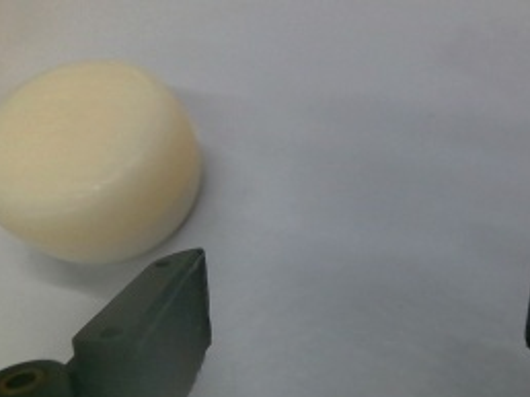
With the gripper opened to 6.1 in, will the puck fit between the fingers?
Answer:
yes
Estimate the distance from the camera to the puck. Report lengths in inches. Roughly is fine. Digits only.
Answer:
5
